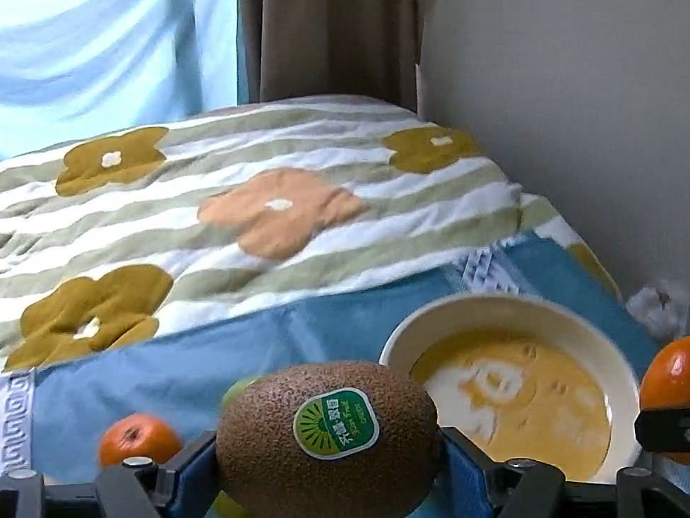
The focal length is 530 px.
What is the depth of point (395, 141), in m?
1.133
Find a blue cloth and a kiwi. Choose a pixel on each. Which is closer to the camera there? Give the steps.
Blue cloth: at (227, 355), depth ≈ 41.7 cm
Kiwi: at (328, 457), depth ≈ 11.8 cm
Compare the depths: 11.8 < 41.7
Closer to the camera: kiwi
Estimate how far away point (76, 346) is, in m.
0.694
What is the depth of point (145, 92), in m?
1.417
